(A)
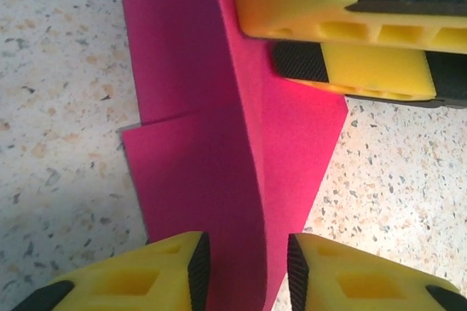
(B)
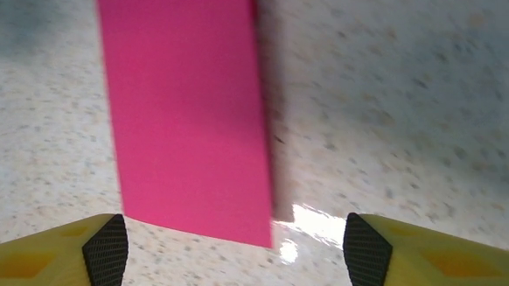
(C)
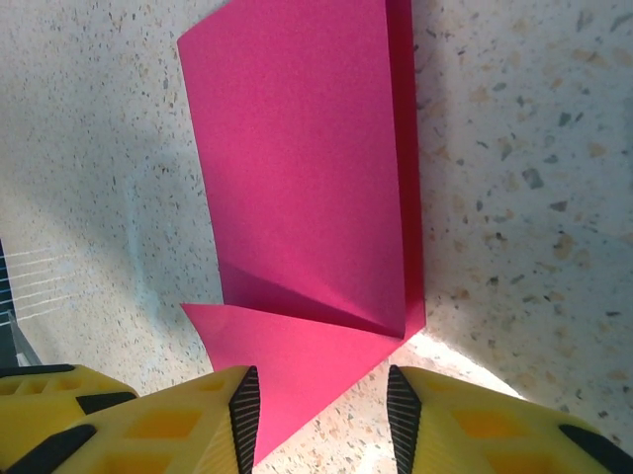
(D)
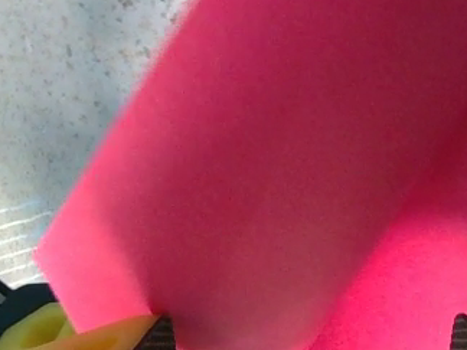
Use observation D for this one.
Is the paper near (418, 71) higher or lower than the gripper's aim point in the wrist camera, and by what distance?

4.5 centimetres up

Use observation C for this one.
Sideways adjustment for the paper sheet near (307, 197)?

0.5 centimetres left

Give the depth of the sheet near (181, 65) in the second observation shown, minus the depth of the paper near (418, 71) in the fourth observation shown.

8.2 centimetres

